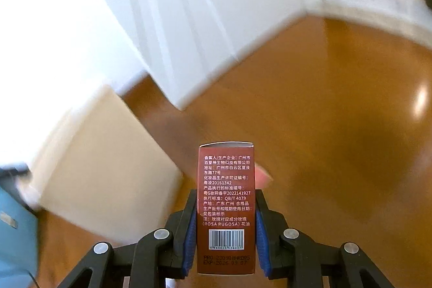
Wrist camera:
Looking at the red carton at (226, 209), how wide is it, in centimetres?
Around 3.0cm, I'd say.
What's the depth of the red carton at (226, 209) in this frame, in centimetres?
About 9.9cm from the camera.
